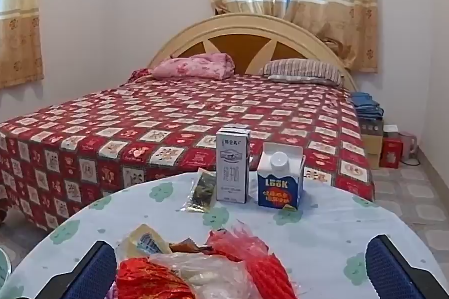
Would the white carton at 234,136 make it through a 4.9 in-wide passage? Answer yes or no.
Yes
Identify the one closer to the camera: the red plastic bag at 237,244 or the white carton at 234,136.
The red plastic bag
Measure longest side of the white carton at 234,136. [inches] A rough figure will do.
About 6 in
